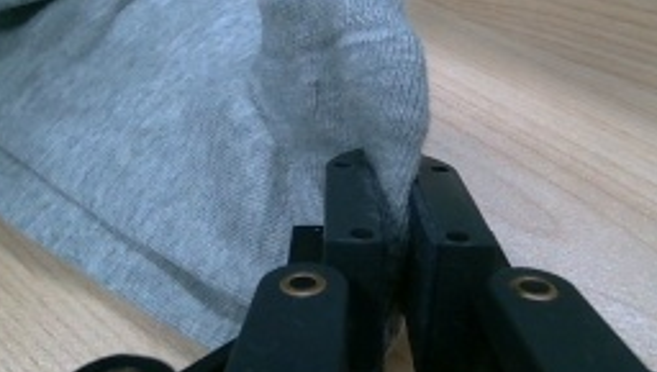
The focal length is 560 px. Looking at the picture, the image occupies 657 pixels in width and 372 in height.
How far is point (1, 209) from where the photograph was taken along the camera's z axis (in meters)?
0.140

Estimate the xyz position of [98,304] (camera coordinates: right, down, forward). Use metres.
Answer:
(-0.051, 0.026, 0.126)

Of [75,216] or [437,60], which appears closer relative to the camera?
[75,216]

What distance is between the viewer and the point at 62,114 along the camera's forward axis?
0.487 ft

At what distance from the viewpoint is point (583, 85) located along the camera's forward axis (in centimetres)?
13.8

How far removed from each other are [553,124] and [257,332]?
100 millimetres

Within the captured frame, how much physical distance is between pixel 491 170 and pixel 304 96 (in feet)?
0.163

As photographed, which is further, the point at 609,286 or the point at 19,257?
the point at 19,257

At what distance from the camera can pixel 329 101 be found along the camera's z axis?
0.335 feet

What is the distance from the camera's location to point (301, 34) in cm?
10.3

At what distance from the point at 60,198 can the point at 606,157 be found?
126 mm

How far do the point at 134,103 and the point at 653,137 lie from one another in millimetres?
128

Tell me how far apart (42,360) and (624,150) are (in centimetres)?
13.8

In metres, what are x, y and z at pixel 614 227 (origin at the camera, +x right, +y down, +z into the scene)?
(0.061, 0.009, 0.118)

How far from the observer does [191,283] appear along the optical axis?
105 millimetres

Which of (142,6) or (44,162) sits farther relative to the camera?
(142,6)

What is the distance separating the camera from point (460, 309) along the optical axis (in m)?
0.076

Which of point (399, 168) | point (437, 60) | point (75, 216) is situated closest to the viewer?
point (399, 168)

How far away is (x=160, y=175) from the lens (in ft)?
0.412

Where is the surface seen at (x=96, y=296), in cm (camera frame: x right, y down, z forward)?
(-5.2, 2.5, 12.6)

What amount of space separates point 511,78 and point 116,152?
100mm

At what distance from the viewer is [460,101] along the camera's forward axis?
0.141 m

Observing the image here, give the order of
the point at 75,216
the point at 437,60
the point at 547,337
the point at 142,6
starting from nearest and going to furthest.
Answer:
the point at 547,337, the point at 75,216, the point at 437,60, the point at 142,6
